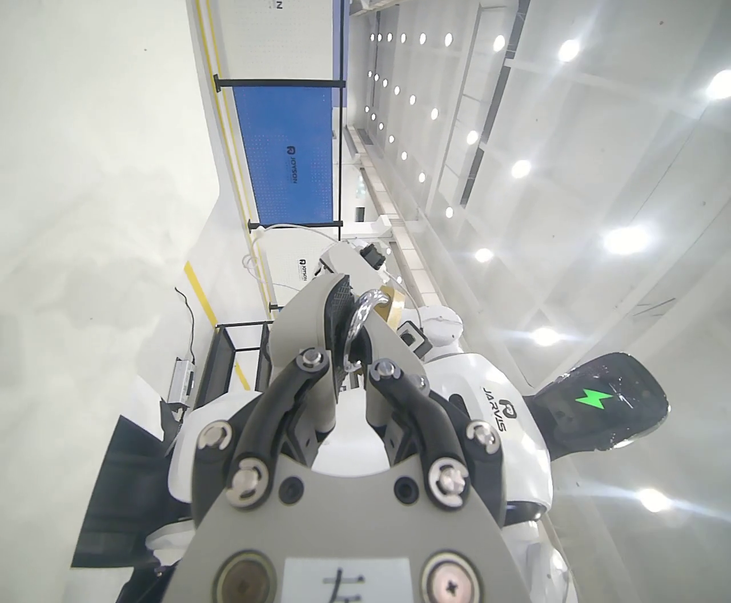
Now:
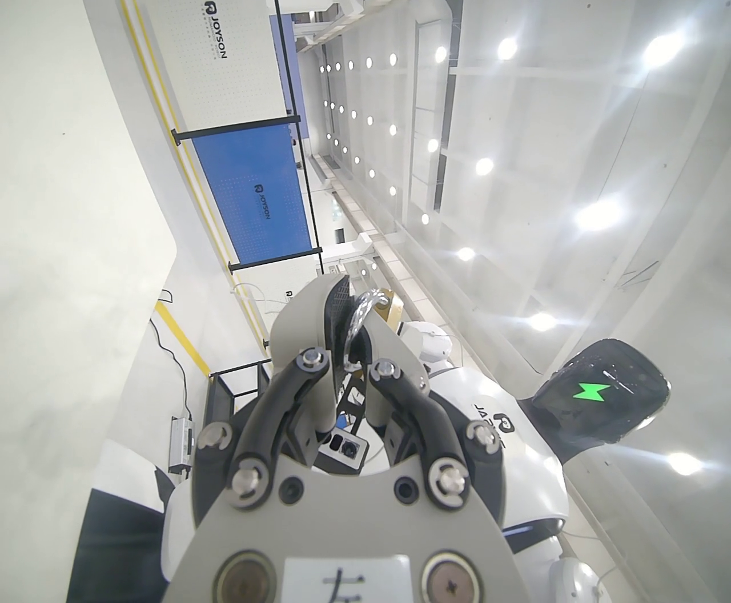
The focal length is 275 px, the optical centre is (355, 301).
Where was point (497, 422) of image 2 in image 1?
[501, 407]
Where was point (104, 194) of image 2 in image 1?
[171, 120]
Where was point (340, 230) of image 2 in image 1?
[361, 209]
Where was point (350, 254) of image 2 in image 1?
[367, 234]
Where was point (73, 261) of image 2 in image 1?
[140, 177]
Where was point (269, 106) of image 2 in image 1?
[315, 66]
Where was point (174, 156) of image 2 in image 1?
[212, 102]
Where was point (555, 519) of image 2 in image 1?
[538, 505]
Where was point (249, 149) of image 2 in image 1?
[288, 107]
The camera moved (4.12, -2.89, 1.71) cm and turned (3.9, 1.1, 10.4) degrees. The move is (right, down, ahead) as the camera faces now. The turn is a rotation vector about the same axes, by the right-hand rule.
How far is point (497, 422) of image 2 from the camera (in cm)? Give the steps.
Match in image 1: (501, 407)
Lens distortion: small
Corrected for the turn = (501, 407) rotated by (-3.9, -1.1, -10.4) degrees = (517, 399)
Parallax in y = 399 − 422 = -23 px
Pixels from centre = 399 − 301 = 98 px
Depth = (focal length × move down − pixels from centre × move ahead) / parallax = (275 × (-2.89) − 98 × 1.71) / (-23) = (-794.75 − 167.58) / (-23) = -962.33 / (-23) = 41.8 cm
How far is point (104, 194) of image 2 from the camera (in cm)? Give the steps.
Match in image 1: (171, 120)
Lens distortion: too large to triangulate
Depth by eye ≈ 34.7 cm
